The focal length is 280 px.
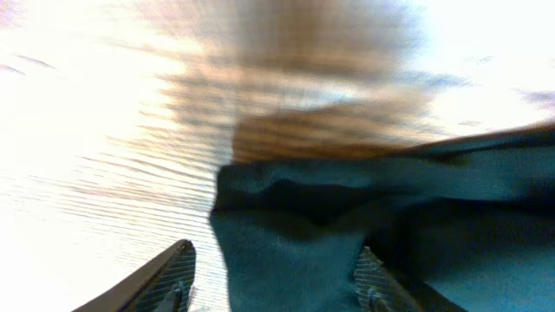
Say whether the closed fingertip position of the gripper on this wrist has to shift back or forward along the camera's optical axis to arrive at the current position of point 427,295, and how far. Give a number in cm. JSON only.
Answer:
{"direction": "back", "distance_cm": 3.5}

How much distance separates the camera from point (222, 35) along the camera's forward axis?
0.319ft

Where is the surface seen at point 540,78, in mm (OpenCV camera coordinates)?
(82, -24, 87)

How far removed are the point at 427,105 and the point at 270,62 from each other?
57 mm

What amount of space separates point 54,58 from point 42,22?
13mm

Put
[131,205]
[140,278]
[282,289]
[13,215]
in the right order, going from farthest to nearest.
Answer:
[13,215], [131,205], [282,289], [140,278]

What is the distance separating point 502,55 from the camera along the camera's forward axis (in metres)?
0.086

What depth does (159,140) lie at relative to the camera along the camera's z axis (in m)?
0.124

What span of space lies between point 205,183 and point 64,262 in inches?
5.27

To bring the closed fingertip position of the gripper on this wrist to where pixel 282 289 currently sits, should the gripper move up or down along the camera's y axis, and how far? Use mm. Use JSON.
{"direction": "down", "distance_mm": 21}

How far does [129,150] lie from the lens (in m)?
0.129

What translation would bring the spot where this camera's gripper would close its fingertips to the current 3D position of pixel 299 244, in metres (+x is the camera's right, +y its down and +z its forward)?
(0.009, -0.001, 0.010)

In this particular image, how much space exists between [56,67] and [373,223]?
0.459 feet

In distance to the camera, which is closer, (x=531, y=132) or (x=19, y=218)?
(x=531, y=132)

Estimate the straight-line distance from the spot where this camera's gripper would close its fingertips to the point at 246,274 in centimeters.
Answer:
3.1

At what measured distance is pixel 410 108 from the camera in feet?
0.324

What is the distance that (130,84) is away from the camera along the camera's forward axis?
113 mm

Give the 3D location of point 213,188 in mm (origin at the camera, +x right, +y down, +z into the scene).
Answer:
(-30, 15, 132)

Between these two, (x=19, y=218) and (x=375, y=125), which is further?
(x=19, y=218)

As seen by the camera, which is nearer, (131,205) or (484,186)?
(484,186)

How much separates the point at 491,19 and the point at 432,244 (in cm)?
7.4

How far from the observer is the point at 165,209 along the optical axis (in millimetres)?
144

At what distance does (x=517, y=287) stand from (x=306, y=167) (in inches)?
3.08

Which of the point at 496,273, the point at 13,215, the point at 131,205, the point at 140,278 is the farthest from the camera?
the point at 13,215

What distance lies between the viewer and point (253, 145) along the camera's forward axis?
0.382 feet

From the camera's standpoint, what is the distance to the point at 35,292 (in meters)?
0.212

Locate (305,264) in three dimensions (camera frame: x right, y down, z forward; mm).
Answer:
(10, 42, 108)
